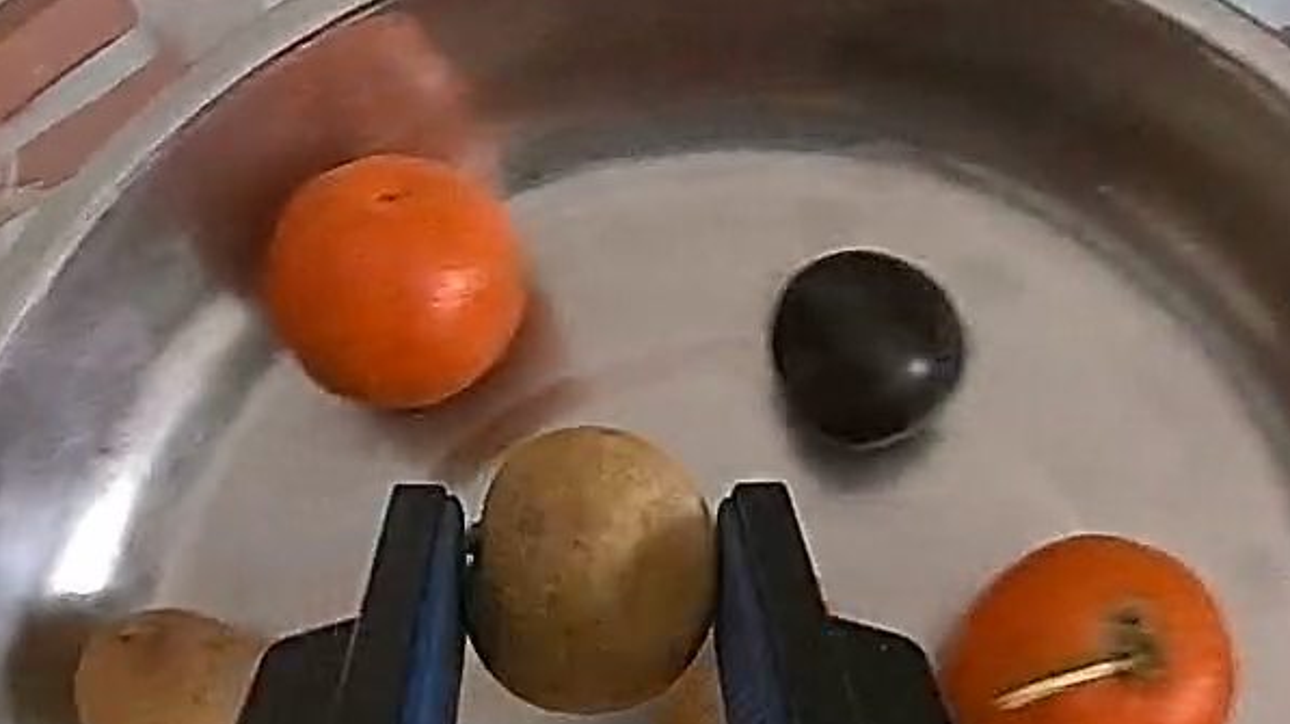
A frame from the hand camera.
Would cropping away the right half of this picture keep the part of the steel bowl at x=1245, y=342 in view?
no

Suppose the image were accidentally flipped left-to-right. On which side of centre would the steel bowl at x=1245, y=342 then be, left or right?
left

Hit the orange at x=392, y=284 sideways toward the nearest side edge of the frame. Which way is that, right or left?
left

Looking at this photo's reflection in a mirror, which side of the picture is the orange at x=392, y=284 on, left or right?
right

